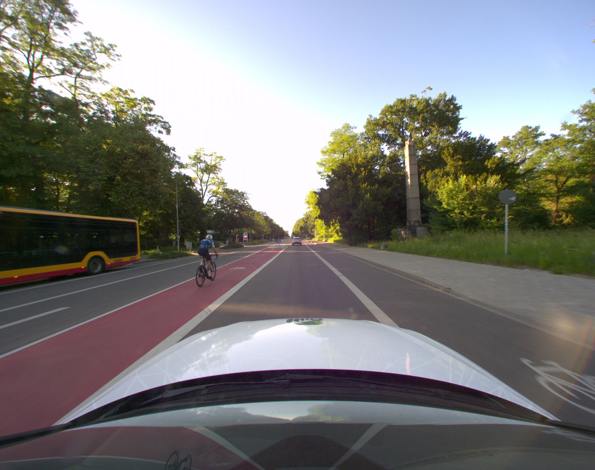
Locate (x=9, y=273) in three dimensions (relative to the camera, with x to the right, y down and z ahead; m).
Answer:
(-11.28, 1.51, 8.61)

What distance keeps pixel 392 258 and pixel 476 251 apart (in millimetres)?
3931

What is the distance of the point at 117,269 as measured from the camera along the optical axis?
46.5 ft

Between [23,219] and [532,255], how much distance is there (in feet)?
65.5

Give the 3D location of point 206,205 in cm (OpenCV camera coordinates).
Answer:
(-2066, -607, 4812)

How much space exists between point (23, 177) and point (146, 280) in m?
16.7

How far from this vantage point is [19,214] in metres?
8.91

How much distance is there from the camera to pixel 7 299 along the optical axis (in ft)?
22.6

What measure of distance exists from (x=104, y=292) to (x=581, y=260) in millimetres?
14663

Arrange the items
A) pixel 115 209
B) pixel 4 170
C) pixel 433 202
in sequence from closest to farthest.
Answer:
pixel 4 170
pixel 115 209
pixel 433 202

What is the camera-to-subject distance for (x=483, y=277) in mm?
6872

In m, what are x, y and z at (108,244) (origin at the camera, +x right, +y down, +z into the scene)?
(-11.42, 0.63, 13.16)

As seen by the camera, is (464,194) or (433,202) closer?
(464,194)

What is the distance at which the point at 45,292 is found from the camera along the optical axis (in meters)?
7.66

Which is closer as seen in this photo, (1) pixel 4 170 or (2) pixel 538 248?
(2) pixel 538 248

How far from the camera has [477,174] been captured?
21.8 meters

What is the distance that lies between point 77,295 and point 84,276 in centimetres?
688

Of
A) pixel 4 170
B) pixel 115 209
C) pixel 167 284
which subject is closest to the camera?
pixel 167 284

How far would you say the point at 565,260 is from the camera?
23.2ft

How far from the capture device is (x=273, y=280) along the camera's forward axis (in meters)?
7.73

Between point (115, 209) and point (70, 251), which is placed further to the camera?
point (115, 209)

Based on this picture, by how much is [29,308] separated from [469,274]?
1248cm

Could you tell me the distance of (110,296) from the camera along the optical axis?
20.6 feet
